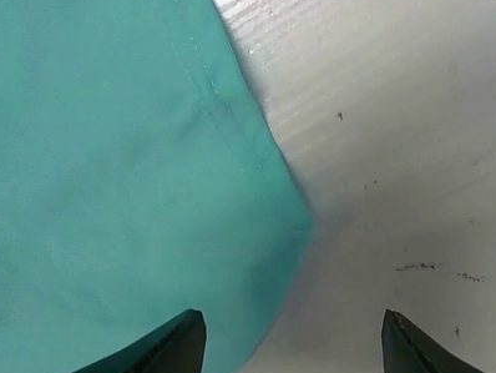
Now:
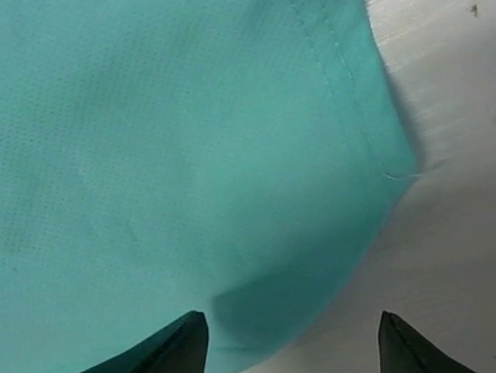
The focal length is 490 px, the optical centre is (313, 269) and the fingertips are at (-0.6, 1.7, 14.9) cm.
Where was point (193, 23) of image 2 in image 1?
[141, 140]
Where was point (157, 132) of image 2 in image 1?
[115, 220]
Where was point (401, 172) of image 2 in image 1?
[306, 228]
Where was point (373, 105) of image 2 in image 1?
[279, 184]
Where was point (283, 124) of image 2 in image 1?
[214, 203]
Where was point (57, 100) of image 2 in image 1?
[33, 204]
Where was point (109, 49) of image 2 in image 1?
[76, 163]
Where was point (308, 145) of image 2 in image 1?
[234, 216]
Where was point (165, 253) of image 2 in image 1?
[127, 314]
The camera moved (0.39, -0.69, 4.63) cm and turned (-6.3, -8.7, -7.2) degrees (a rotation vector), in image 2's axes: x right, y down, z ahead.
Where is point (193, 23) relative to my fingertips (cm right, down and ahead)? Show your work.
Same point in image 1: (141, 140)
Lens distortion: small
With the camera's turn undone = (141, 140) rotated by (6.3, 8.7, 7.2) degrees = (237, 71)
Parallax in y = 71 − 23 = 48 px
Pixels from centre = 71 − 269 = -198 px
Depth = (focal length × move down − pixels from centre × move ahead) ÷ parallax = (490 × (-0.69) − (-198) × 4.63) ÷ 48 = (-338.1 − (-916.74)) ÷ 48 = 578.64 ÷ 48 = 12.1 cm
Right of the camera = (x − centre x) × depth ÷ focal length = (193 − 313) × 12.1 ÷ 490 = -3.0 cm
Down from the camera = (y − centre y) × depth ÷ focal length = (23 − 269) × 12.1 ÷ 490 = -6.1 cm
Offset = (right, down, depth) − fingertips = (-3.0, -6.1, 12.1) − (-0.6, 1.7, 14.9) = (-2.4, -7.8, -2.8) cm
Between the fingers? no
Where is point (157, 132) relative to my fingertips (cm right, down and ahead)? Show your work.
Same point in image 1: (115, 220)
Lens distortion: small
With the camera's turn undone = (115, 220) rotated by (6.3, 8.7, 7.2) degrees = (205, 149)
Parallax in x = 205 − 157 = 48 px
Pixels from centre = 205 − 313 = -108 px
Depth = (focal length × move right − pixels from centre × move ahead) ÷ parallax = (490 × 0.39 − (-108) × 4.63) ÷ 48 = (191.1 − (-500.04)) ÷ 48 = 691.14 ÷ 48 = 14.4 cm
Right of the camera = (x − centre x) × depth ÷ focal length = (157 − 313) × 14.4 ÷ 490 = -4.6 cm
Down from the camera = (y − centre y) × depth ÷ focal length = (132 − 269) × 14.4 ÷ 490 = -4.0 cm
Offset = (right, down, depth) − fingertips = (-4.6, -4.0, 14.4) − (-0.6, 1.7, 14.9) = (-4.0, -5.7, -0.5) cm
Between the fingers? no
